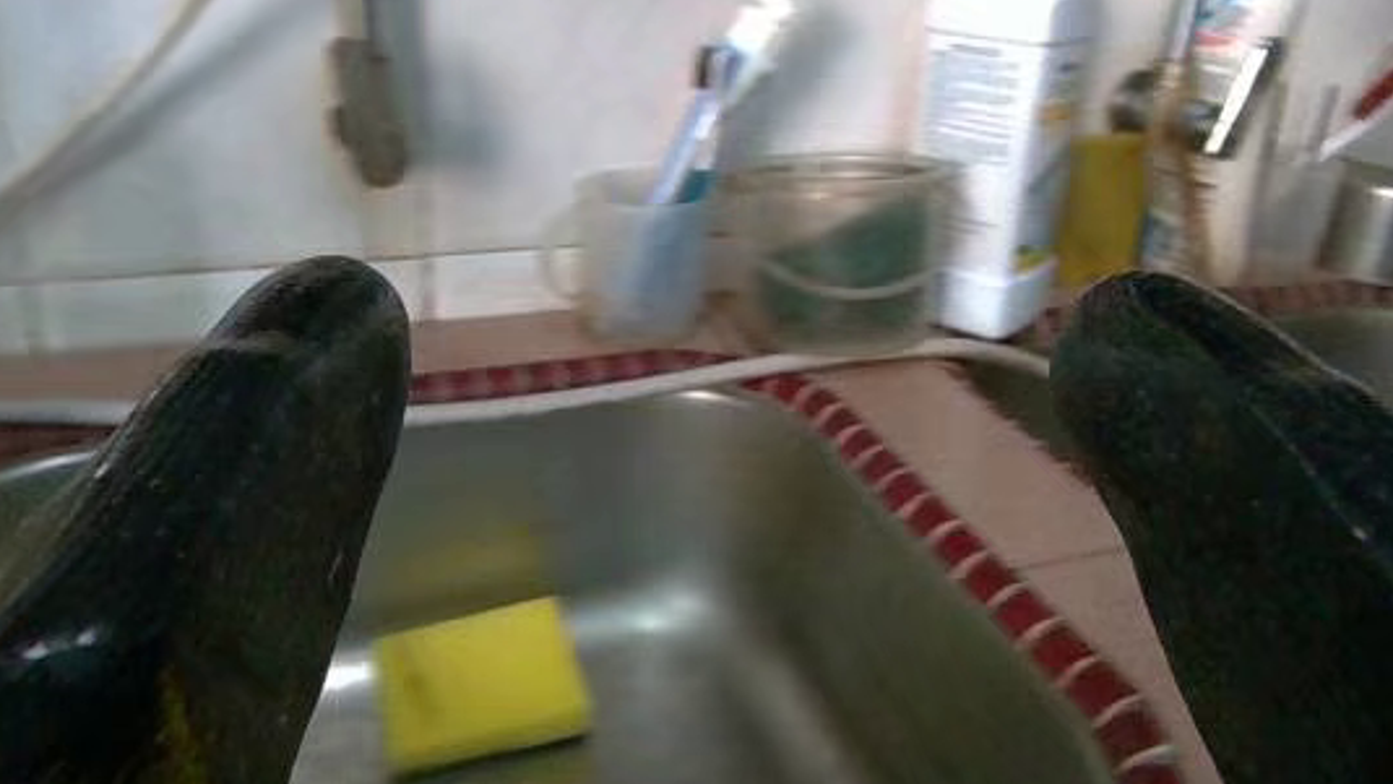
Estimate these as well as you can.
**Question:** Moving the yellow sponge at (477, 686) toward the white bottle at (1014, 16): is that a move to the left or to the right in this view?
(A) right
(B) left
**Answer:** A

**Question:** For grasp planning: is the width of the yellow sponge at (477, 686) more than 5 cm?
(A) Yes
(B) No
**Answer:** A

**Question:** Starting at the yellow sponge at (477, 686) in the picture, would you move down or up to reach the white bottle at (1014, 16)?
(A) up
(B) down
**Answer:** A

